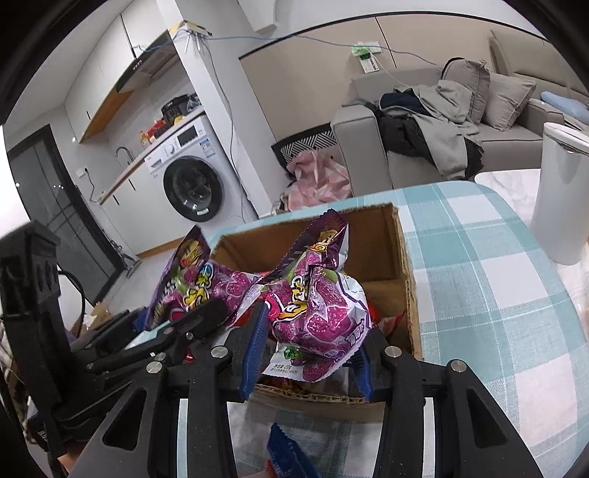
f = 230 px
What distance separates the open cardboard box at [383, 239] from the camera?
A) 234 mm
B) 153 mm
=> A) 234 mm
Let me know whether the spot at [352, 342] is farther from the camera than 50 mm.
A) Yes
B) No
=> A) Yes
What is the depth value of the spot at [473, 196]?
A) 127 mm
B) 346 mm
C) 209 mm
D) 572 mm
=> B) 346 mm
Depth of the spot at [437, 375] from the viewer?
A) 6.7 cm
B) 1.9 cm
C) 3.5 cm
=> A) 6.7 cm
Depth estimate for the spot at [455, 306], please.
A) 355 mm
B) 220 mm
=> B) 220 mm
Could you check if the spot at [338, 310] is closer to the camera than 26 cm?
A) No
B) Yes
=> B) Yes
